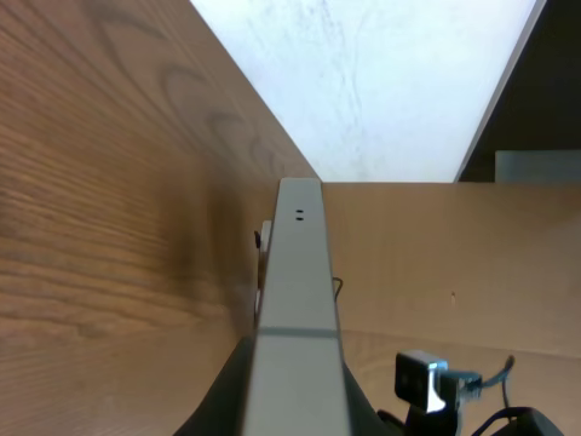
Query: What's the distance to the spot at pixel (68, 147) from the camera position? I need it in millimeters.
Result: Maybe 279 millimeters.
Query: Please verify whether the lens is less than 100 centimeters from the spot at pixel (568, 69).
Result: yep
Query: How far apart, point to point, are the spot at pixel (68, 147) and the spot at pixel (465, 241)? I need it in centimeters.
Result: I'd say 95.7 centimeters.
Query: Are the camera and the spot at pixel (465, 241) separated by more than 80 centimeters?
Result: yep
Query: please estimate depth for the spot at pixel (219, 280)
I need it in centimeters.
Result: It's 53.0 centimeters away.
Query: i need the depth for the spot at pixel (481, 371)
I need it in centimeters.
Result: That's 94.3 centimeters.
